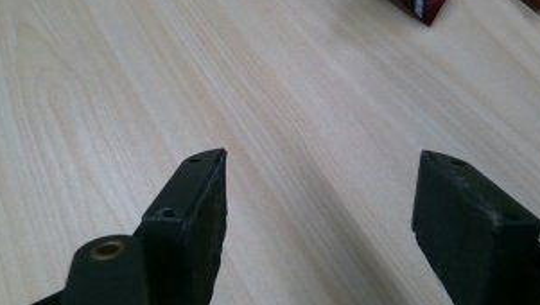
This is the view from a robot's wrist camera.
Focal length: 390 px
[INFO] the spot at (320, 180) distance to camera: 0.158 meters
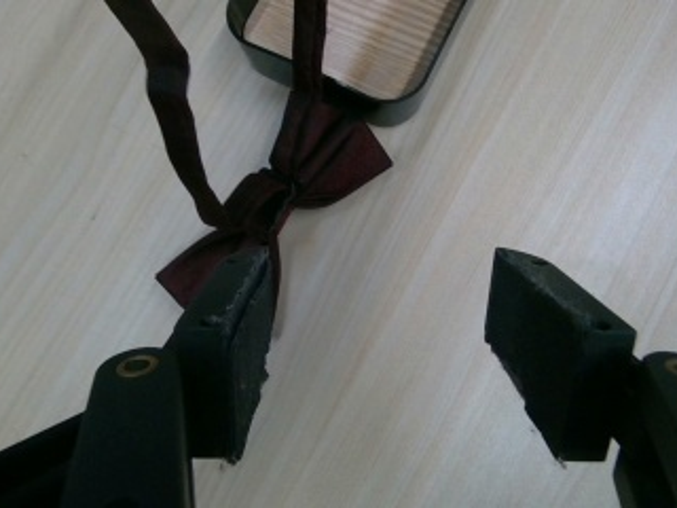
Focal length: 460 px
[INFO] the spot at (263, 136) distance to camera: 0.233 meters
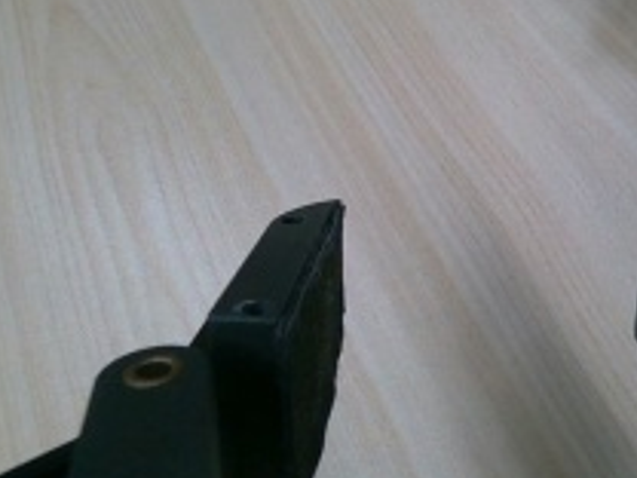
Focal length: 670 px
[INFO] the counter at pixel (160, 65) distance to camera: 0.207 meters
